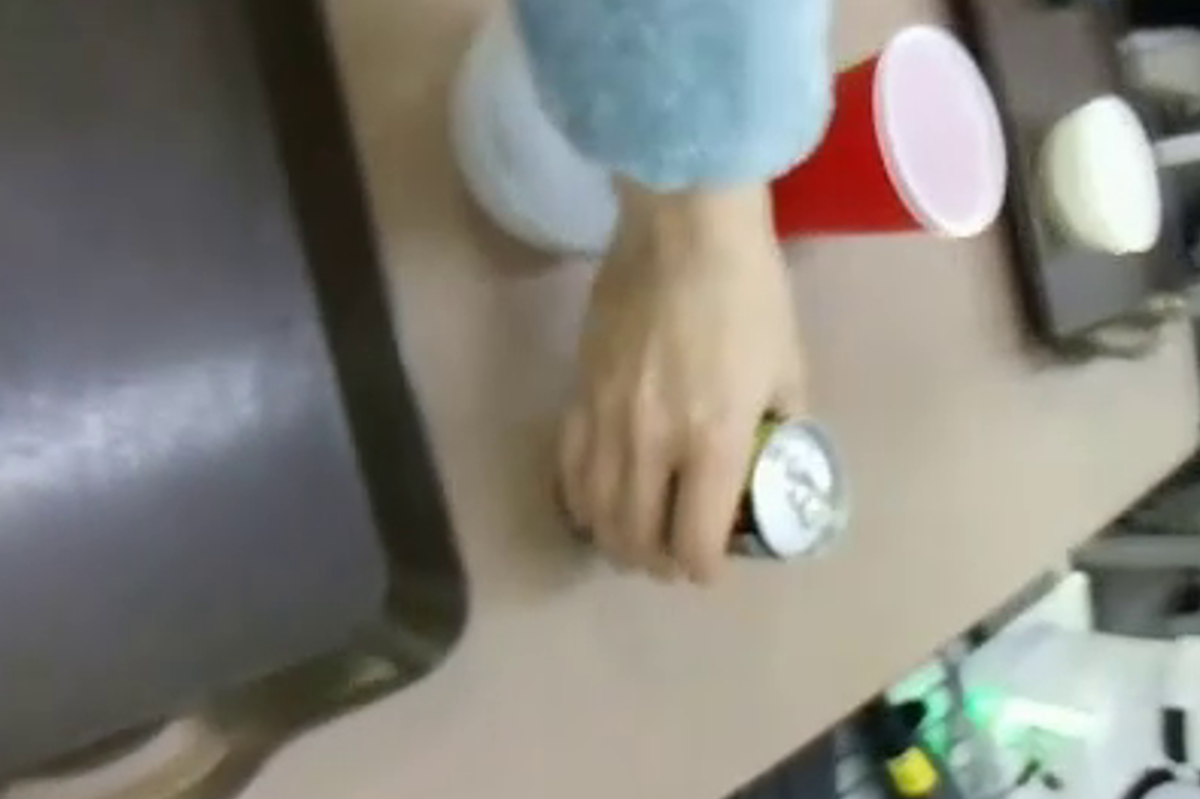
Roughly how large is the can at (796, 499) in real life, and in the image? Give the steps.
Physical size: about 5.3 cm
Endpoints: (781, 561), (815, 423)
Apparent size = sqrt((815 - 781)^2 + (561 - 423)^2) = 142 px
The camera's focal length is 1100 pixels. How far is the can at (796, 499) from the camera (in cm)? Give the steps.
Depth = focal length * physical size / apparent size = 1100 * 5.3 / 142 = 41.1 cm
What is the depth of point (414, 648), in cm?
41.1
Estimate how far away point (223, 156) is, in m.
0.377
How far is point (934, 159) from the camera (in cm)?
47.2
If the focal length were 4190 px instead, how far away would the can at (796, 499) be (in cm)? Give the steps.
Depth = focal length * physical size / apparent size = 4190 * 5.3 / 142 = 156.4 cm
